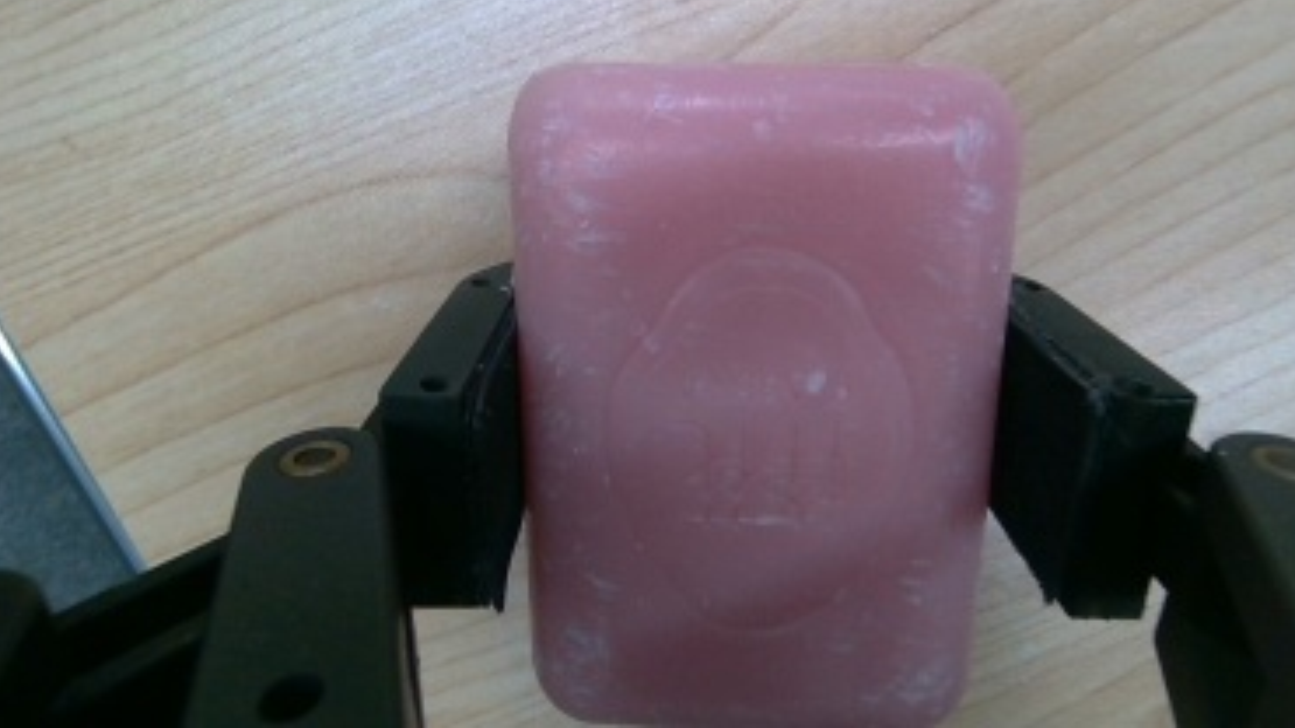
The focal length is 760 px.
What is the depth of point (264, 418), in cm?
12.0
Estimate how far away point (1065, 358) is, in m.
0.074
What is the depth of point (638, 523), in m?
0.078
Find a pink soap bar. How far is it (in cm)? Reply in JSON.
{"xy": [764, 208], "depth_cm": 7.1}
